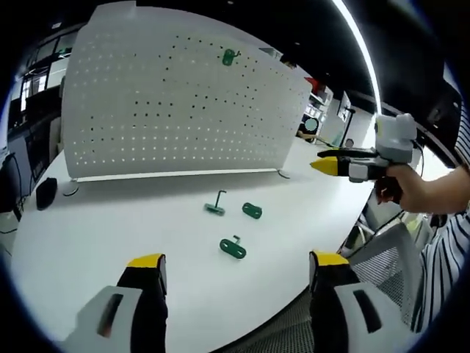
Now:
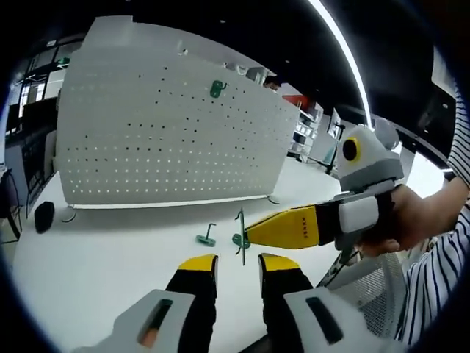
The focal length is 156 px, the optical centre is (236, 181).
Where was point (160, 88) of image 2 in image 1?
[171, 55]
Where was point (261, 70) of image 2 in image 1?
[272, 50]
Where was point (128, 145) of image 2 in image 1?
[135, 111]
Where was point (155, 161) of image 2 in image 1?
[163, 128]
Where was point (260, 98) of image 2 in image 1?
[272, 69]
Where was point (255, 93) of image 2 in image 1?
[267, 64]
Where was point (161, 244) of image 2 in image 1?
[168, 212]
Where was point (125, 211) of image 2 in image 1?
[130, 181]
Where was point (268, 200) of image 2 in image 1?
[278, 174]
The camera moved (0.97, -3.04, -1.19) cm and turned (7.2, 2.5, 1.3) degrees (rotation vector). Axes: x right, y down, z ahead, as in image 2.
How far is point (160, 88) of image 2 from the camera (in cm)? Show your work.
Same point in image 1: (171, 55)
Lens distortion: too large to triangulate
Estimated depth ~ 25.2 cm
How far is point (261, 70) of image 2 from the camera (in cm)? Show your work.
Same point in image 1: (272, 50)
Lens distortion: too large to triangulate
Estimated depth ~ 238.5 cm
